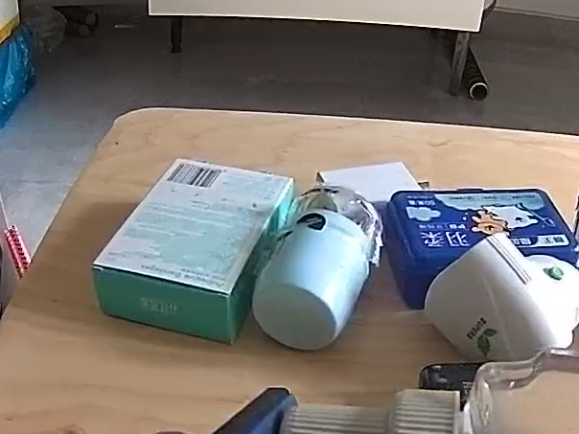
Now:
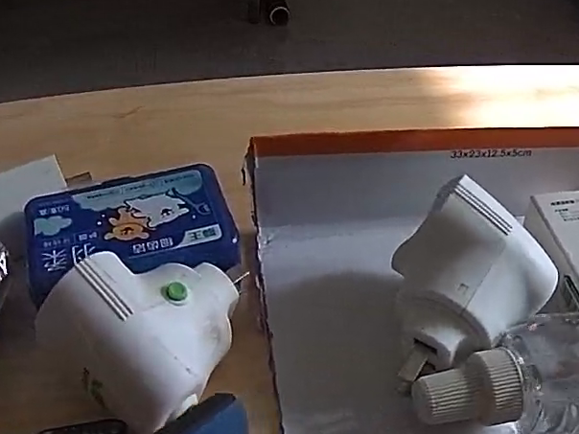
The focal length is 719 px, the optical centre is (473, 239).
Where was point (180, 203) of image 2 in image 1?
[529, 215]
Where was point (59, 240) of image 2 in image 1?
[433, 226]
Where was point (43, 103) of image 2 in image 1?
[359, 123]
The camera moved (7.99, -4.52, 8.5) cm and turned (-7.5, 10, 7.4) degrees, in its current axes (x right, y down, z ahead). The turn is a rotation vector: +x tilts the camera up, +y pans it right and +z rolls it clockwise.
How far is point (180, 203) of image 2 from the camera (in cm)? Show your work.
In image 1: (529, 215)
Lens distortion: too large to triangulate
Estimated depth: about 27.6 cm
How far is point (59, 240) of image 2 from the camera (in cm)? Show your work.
In image 1: (433, 226)
Lens distortion: too large to triangulate
Estimated depth: about 24.7 cm
